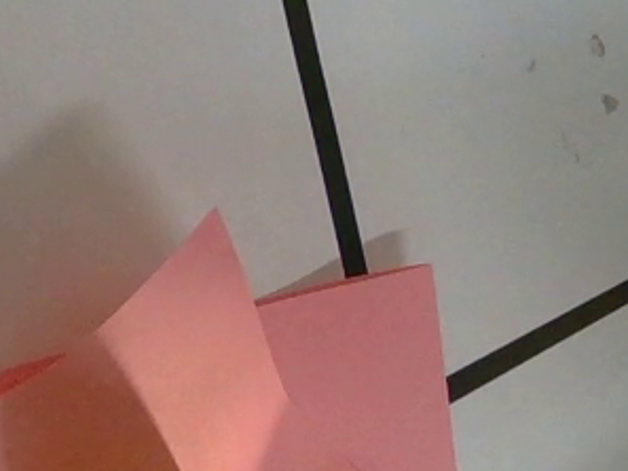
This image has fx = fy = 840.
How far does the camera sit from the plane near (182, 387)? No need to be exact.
Depth: 9 cm.
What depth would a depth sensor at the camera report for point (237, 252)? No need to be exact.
Its depth is about 10 cm.
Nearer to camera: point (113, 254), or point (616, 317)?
Pretty sure it's point (113, 254).
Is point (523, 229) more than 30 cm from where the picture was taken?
no
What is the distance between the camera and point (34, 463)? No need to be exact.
Looks like 8 cm.
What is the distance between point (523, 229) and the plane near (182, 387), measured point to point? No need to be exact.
Looks like 7 cm.
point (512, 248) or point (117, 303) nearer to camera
Point (117, 303) is closest.
